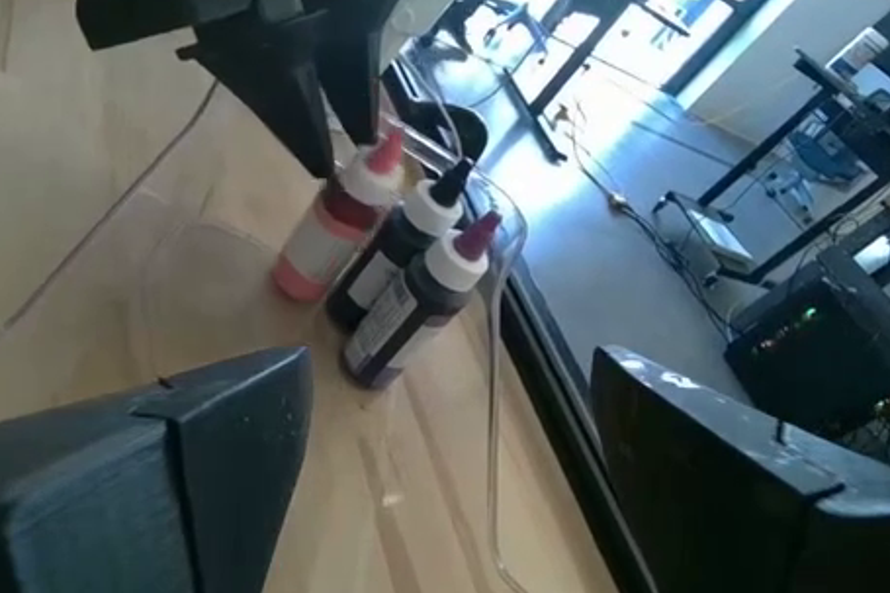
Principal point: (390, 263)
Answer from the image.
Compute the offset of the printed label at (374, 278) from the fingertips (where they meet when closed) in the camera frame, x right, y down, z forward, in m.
(-0.024, -0.010, 0.221)
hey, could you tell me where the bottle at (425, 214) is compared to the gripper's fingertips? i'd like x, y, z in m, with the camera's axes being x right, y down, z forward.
(0.001, -0.042, 0.201)
